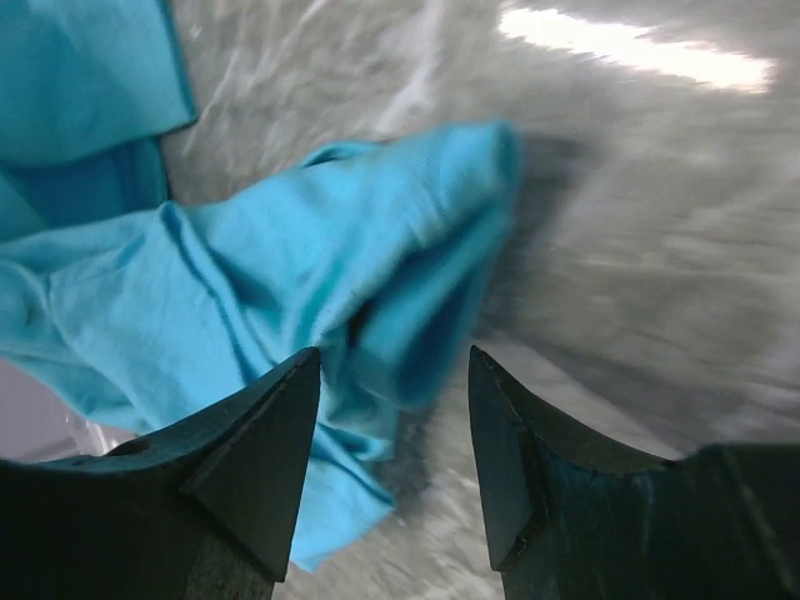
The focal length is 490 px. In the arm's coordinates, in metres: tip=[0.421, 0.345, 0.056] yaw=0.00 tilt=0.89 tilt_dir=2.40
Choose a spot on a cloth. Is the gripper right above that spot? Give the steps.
Cloth: at (148, 313)
Where the gripper would land: (392, 358)
Offset right in the image ≈ -0.132 m
Offset up in the image ≈ -0.012 m (measured parallel to the ground, though from here the point appears above the landing spot)
Image right, in the arm's axes = (cos(yaw), sin(yaw)) = (cos(0.00), sin(0.00)) = (1.000, 0.000)
Image up, in the arm's axes = (-sin(yaw), cos(yaw)) = (0.000, 1.000)
Move = offset right · image right + offset up · image up = -0.132 · (1.000, 0.000) + (-0.012) · (0.000, 1.000) = (-0.132, -0.012) m
New position = tip + move = (0.421, 0.345) + (-0.132, -0.012) = (0.289, 0.333) m
Length of the move = √((-0.132)² + (-0.012)²) = 0.133 m
Lined up (within 0.02 m)? 0.133 ≥ 0.02, so no
